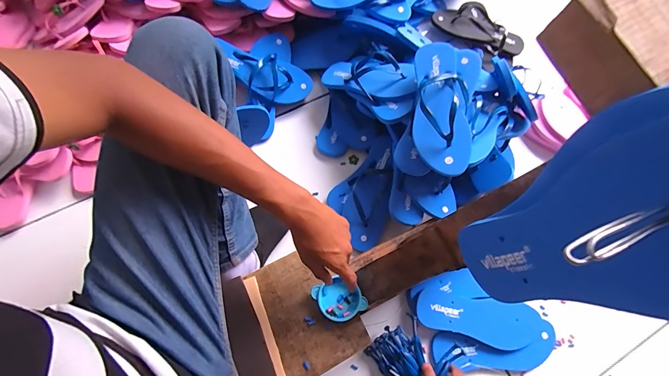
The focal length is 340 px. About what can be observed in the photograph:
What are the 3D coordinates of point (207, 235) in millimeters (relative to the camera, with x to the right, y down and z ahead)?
(-157, 59, 419)

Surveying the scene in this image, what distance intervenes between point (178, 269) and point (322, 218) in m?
0.18

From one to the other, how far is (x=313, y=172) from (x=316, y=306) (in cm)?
40.8

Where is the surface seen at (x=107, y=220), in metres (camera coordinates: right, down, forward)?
(-0.256, 0.037, 0.380)

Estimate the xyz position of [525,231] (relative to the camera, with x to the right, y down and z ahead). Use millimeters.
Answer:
(138, 32, 244)

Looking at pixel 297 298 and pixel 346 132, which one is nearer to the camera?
pixel 297 298

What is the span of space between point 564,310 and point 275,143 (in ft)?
2.36

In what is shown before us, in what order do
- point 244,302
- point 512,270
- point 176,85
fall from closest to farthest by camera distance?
point 512,270, point 176,85, point 244,302

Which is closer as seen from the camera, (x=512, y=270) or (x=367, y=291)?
(x=512, y=270)

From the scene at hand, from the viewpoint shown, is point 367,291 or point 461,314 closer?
point 367,291

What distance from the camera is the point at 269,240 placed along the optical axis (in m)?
0.64

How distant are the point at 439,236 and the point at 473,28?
0.64 meters

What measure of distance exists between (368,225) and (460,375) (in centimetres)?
30.3

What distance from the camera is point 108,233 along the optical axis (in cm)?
37.9

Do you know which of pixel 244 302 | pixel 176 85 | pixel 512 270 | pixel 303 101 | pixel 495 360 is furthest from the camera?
pixel 303 101

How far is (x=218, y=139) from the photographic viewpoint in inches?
14.14

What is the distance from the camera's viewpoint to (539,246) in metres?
0.24

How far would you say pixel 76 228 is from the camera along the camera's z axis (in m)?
0.70

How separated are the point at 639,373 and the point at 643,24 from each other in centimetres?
77.7

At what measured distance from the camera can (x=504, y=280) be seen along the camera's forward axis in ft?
0.93

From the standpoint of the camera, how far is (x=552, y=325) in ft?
2.19

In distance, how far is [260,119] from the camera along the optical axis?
2.264ft

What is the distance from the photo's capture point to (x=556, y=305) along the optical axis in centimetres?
67.9
